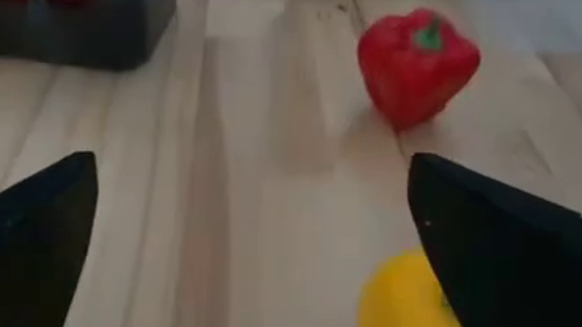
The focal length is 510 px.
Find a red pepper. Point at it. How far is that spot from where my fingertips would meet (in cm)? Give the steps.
Where the fingertips would meet: pixel (263, 180), depth ~ 11.0 cm
Red pepper: pixel (420, 60), depth ~ 30.8 cm
Forward = object depth - fingertip depth = 30.8 - 11.0 = 19.8 cm
Right of the fingertips ~ 11.4 cm
Down from the fingertips ~ -3.8 cm
Straight-line distance = sqrt(forward**2 + right**2 + down**2) = sqrt(19.8**2 + 11.4**2 + (-3.8)**2) = 23.2 cm
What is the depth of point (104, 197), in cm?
31.2
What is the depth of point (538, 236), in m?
0.071
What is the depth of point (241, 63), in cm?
41.6
